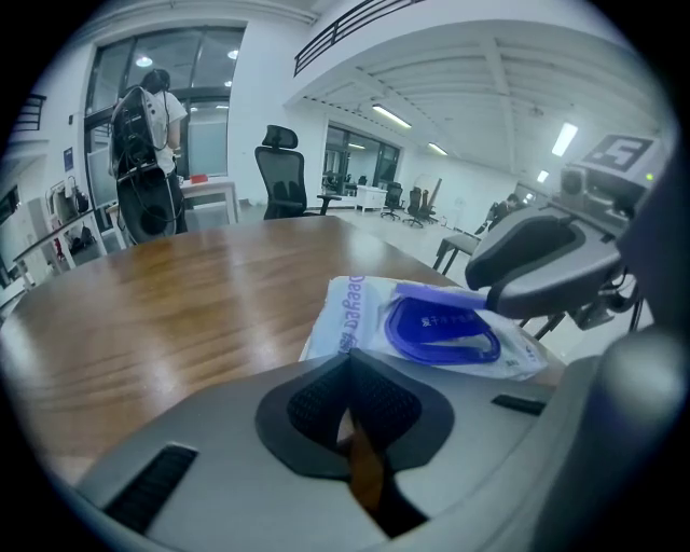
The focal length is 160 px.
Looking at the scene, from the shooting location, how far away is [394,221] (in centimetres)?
470.2

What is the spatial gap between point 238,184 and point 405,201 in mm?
5195

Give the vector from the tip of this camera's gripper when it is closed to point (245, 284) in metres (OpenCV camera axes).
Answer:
(-0.122, -0.042, 0.057)

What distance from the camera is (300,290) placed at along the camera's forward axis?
0.175 m

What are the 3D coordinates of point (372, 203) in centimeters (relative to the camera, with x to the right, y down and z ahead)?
(86.4, -233.1, 507.6)

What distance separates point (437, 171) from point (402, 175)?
132.3 centimetres

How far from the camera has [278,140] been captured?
1039mm

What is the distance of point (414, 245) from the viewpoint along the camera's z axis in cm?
332.2

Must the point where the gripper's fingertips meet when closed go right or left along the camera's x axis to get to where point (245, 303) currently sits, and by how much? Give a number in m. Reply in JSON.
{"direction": "left", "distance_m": 0.108}

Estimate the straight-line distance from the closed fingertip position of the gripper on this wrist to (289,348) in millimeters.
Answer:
53

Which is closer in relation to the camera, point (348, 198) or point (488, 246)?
point (488, 246)

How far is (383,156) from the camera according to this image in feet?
15.577

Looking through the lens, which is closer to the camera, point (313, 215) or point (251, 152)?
point (313, 215)

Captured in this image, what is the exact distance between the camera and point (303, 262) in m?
0.222

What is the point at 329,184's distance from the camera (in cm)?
445.7

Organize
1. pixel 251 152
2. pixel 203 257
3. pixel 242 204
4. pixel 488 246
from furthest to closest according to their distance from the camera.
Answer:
pixel 242 204 → pixel 251 152 → pixel 203 257 → pixel 488 246

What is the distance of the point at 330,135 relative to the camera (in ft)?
11.862

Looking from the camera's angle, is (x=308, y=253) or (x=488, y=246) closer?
(x=488, y=246)

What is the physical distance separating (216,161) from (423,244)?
16.215 feet

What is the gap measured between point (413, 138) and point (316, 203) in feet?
12.803

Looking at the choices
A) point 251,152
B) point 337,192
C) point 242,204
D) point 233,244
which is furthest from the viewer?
point 337,192

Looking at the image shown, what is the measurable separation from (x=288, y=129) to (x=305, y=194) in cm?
58.2

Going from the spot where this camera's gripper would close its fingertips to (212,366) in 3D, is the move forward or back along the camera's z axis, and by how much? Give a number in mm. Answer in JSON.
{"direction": "back", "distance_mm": 20}

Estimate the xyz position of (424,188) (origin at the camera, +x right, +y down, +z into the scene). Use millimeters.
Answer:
(2884, -3178, 5281)

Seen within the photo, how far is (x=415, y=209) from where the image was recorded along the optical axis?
475.4 centimetres

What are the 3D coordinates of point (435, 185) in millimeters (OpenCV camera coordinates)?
(3239, -3214, 5090)

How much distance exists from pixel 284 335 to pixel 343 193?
546.5cm
